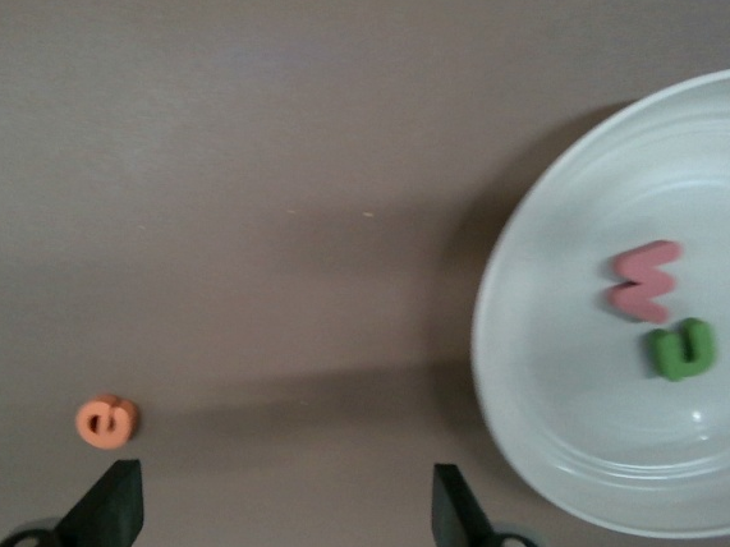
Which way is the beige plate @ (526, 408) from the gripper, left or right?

right

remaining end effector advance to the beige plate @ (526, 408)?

6.0 centimeters

